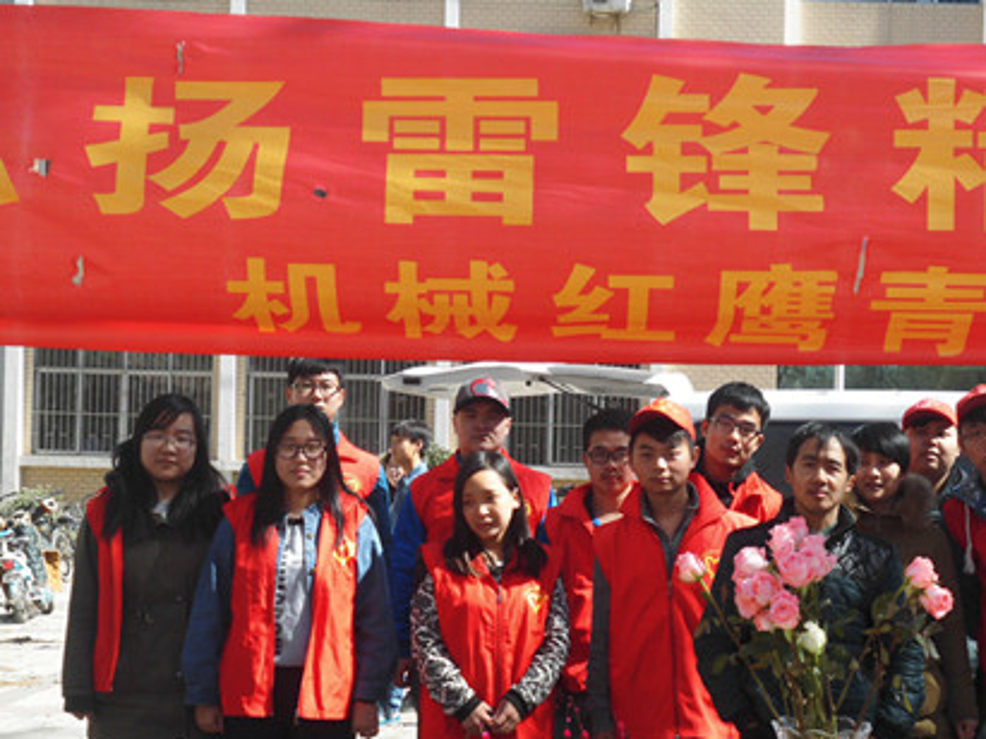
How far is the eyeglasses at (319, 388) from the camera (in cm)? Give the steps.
Edges: (286, 393), (344, 389)
Physical size: about 17.7 cm
Size in pixels = sqrt((344 - 286)^2 + (393 - 389)^2) = 58 px
Focal length: about 1700 px
Distance from the camera = focal length * physical size / size in pixels = 1700 * 17.7 / 58 = 518.8 cm
